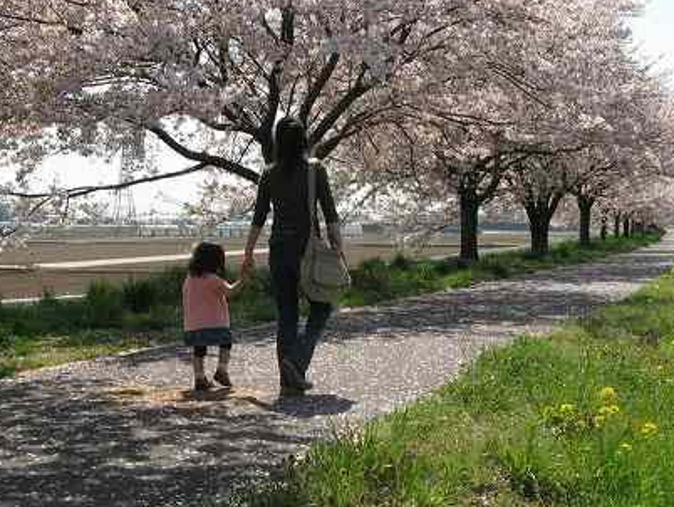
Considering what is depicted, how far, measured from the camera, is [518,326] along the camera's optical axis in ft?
39.4

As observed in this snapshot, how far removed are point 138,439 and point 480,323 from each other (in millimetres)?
7595

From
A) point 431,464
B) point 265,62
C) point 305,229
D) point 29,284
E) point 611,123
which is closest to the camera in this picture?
point 431,464

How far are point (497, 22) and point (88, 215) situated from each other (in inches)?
326

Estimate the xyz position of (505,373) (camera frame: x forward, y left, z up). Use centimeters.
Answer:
(747, -140, -99)

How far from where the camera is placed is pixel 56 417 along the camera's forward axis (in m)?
6.19

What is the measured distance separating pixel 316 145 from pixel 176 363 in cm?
888

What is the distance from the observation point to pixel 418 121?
63.1ft

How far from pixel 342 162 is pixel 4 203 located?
9239mm

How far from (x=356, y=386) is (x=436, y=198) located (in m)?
21.0

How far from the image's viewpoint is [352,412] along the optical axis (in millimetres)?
6312

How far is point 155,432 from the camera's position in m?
5.67

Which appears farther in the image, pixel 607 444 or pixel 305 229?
pixel 305 229

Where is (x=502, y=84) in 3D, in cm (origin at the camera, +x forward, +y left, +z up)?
(1733, -323, 330)

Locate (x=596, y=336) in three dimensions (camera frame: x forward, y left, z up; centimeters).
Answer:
(1008, -293, -94)

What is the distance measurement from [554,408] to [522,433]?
1.86ft

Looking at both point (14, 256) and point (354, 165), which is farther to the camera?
point (14, 256)

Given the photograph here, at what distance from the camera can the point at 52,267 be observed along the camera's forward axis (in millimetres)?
38646

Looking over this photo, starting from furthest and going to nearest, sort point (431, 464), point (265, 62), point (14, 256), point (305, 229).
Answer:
point (14, 256) > point (265, 62) > point (305, 229) > point (431, 464)

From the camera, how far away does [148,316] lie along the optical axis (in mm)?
12594

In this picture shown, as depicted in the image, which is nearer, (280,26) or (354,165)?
(280,26)

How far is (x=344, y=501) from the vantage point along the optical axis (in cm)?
414

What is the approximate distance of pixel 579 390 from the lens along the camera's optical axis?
22.0 feet
